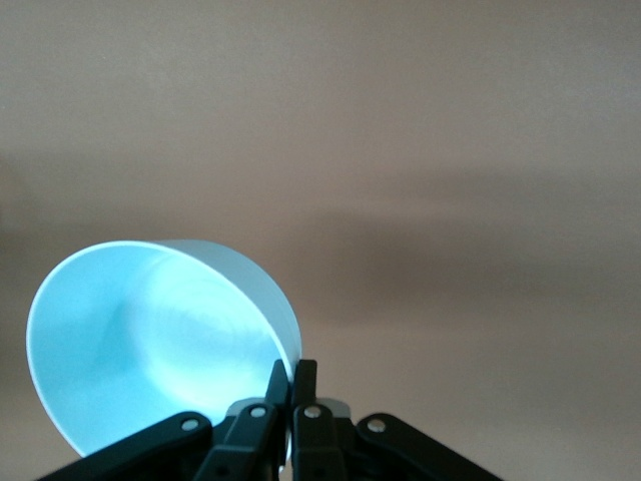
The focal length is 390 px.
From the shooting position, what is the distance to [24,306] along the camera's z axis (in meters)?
0.452

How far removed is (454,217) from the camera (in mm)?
388

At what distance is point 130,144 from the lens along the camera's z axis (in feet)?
1.271

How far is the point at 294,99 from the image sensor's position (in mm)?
365

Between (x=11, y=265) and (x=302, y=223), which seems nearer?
(x=302, y=223)

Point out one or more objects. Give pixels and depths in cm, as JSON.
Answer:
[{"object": "table", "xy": [451, 301], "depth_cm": 41.4}]

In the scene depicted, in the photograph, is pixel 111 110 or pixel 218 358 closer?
pixel 218 358

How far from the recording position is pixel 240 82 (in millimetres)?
363

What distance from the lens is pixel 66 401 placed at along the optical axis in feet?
0.537

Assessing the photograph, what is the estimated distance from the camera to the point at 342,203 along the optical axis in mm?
390

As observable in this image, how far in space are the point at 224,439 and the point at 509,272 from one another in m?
0.366

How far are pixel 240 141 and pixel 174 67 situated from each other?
0.091m

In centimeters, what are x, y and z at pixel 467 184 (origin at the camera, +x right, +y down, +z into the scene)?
(14.1, -5.6, 37.8)

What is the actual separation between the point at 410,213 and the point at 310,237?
0.104 meters

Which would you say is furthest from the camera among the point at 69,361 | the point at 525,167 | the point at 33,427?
the point at 33,427

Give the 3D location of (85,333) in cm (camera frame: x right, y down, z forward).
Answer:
(-10.8, 4.1, 17.4)

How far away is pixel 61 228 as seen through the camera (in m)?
0.420

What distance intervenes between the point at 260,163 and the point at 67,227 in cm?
22.8
